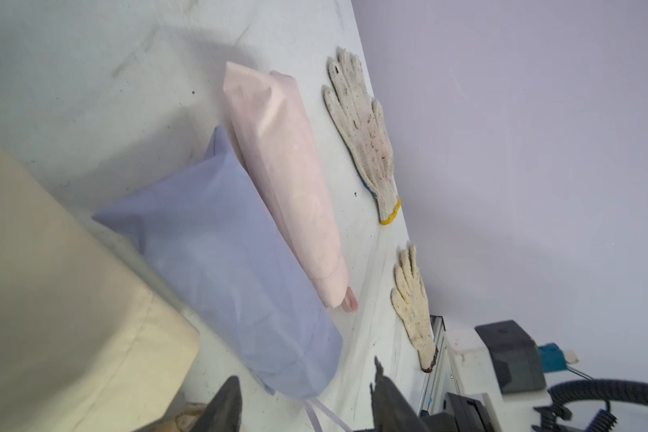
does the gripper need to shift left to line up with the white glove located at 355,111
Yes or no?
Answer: no
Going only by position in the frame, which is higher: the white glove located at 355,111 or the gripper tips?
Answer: The white glove located at 355,111 is higher in the frame.
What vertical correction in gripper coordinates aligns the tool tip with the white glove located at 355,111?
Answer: Move 66 mm up.
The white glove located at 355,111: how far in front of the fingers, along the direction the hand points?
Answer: The white glove located at 355,111: 326 mm.
